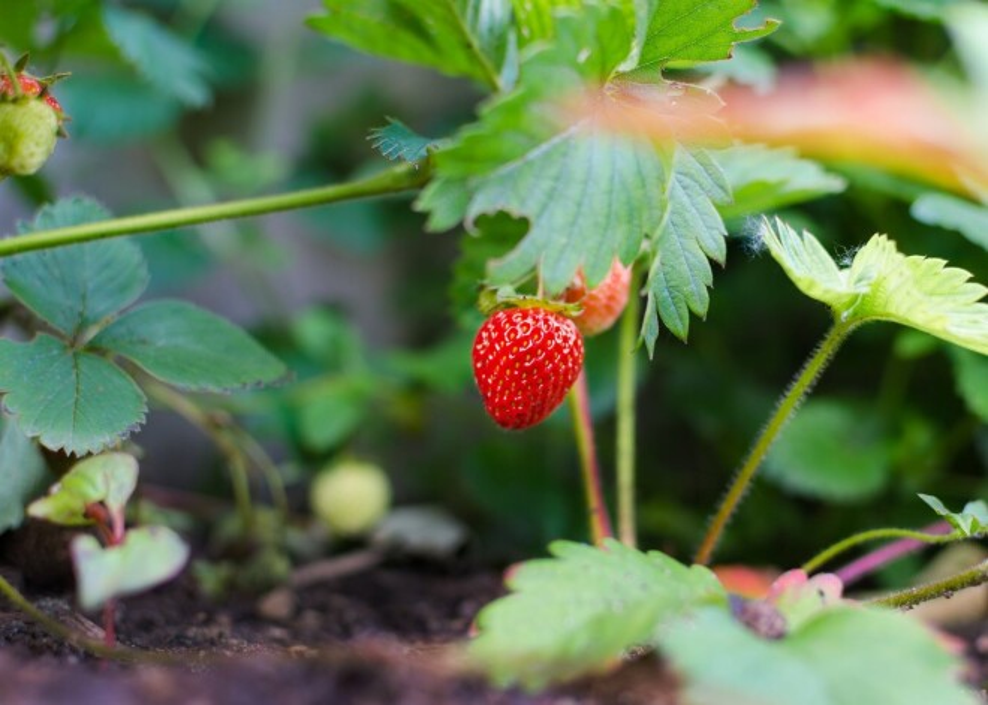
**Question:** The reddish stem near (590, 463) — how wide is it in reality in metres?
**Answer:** roughly 0.004 m

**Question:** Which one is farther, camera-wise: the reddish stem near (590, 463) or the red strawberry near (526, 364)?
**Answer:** the reddish stem

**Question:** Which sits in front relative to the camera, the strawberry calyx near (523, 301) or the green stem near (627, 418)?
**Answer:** the strawberry calyx

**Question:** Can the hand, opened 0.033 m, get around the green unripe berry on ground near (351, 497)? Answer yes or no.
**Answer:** yes

